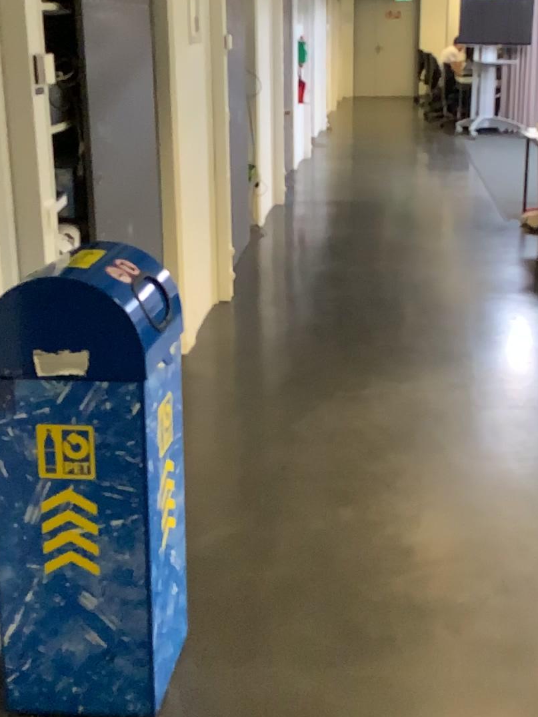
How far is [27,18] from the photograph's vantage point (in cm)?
266

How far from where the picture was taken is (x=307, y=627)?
2931mm

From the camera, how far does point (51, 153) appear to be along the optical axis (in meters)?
2.92

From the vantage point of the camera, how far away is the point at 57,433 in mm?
2385

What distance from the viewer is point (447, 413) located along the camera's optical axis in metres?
4.40

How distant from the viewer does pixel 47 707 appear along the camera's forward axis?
8.51ft

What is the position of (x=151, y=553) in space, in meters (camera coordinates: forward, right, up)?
(2.49, -0.27, -0.45)

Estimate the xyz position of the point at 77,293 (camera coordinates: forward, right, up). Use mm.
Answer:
(2290, -411, 142)

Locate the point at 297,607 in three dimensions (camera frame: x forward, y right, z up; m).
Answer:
(3.03, 0.08, -0.70)

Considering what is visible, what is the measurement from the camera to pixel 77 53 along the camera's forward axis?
143 inches

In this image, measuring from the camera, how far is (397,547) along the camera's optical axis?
333 cm

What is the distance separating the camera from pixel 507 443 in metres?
4.08
